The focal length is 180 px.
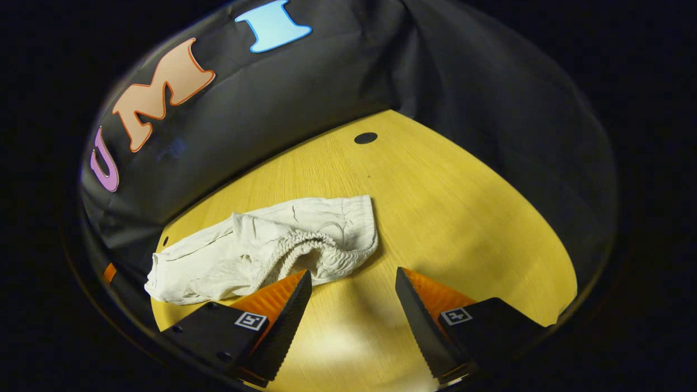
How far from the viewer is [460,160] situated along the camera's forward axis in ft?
0.904

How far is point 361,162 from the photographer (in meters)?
0.350

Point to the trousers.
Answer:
(260,248)

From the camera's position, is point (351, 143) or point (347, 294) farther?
point (351, 143)

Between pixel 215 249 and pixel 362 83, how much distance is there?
1.956 ft

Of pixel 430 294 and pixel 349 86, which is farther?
pixel 349 86

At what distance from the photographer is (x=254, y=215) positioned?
31.7 centimetres

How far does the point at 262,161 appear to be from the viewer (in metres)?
0.504

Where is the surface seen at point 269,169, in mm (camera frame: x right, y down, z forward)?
(-214, -84, 457)

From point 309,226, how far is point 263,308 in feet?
0.605

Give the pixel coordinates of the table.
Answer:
(451, 200)

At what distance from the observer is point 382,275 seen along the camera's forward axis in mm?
184

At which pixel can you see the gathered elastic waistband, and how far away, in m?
[304, 248], 0.170 m

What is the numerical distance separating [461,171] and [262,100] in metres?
0.488

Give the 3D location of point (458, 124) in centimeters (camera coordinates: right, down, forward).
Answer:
(40.0, -29.9, 52.6)

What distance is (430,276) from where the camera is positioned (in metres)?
0.166

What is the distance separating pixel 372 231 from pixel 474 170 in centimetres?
20.9

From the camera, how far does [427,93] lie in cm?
48.1

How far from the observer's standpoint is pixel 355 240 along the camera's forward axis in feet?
0.725

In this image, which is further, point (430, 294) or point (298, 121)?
point (298, 121)
